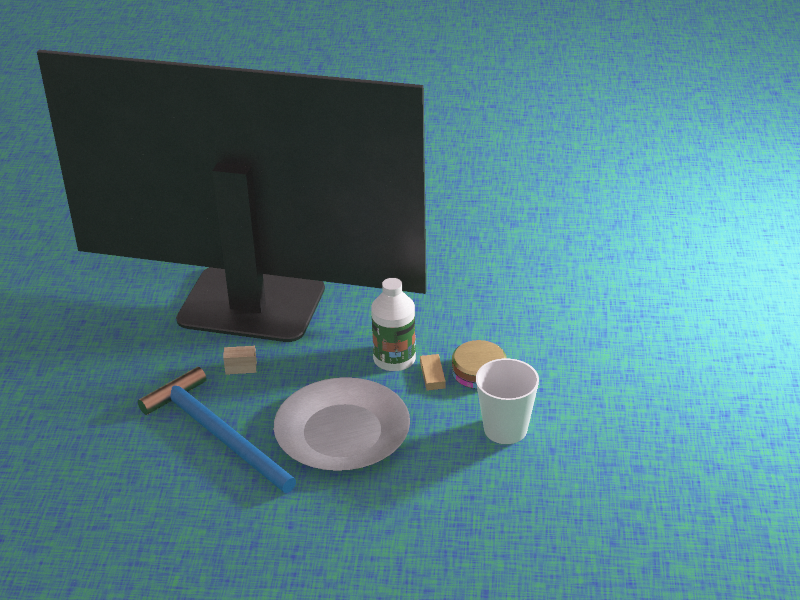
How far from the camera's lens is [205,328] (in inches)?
86.16

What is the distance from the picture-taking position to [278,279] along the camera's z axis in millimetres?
2287

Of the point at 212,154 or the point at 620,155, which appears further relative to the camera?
the point at 620,155

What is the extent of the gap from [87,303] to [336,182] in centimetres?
51.5

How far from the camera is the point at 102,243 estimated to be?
2238 mm

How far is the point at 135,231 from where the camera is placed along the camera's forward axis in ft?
7.24

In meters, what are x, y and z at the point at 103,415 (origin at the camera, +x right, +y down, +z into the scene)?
(-0.452, 0.176, 2.038)

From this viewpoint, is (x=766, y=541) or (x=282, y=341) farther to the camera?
(x=282, y=341)

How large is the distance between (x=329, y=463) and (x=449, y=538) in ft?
0.71

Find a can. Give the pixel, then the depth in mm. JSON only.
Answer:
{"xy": [473, 360], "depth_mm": 2066}

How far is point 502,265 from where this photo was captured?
2321 millimetres

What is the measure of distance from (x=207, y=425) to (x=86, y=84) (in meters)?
0.56

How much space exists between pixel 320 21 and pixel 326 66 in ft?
0.74

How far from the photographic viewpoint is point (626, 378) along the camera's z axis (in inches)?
81.79

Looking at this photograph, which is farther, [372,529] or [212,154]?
[212,154]

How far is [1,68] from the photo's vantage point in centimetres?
295.0

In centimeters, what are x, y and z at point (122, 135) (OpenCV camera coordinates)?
(-43.4, -25.7, 209.3)

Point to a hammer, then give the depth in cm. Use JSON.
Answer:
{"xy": [215, 425], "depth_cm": 197.9}

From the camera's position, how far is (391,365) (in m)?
2.10
